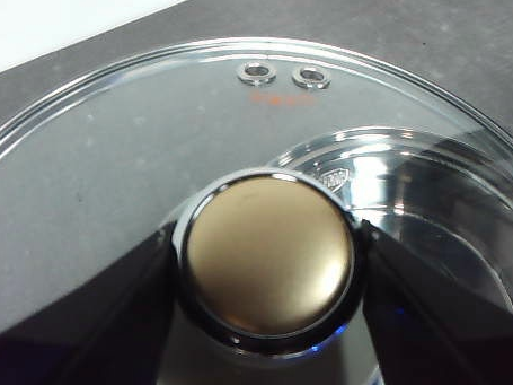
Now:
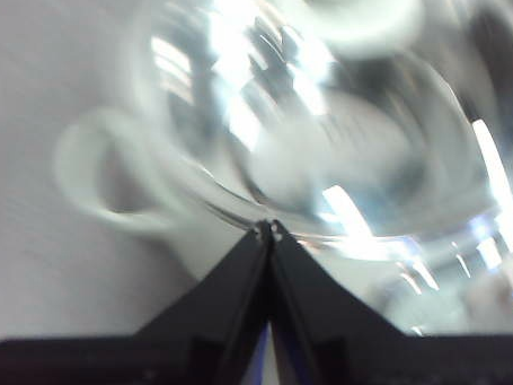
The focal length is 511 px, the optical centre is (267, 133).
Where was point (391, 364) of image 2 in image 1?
on the gripper
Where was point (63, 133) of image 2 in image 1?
hidden
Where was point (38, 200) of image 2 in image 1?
hidden
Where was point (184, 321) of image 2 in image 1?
on the gripper
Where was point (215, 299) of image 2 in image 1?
on the gripper
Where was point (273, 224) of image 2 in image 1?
on the gripper
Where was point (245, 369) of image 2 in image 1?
on the gripper
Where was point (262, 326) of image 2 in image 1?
on the gripper
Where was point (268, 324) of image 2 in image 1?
on the gripper
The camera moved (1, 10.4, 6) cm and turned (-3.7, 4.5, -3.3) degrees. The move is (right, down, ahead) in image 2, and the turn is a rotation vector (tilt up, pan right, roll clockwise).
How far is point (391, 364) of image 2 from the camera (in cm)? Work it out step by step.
Same point in image 1: it moves with the camera, so can't triangulate
Depth: about 5.3 cm
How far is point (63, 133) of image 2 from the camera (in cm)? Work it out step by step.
Same point in image 1: hidden, so can't triangulate
Depth: about 44.3 cm
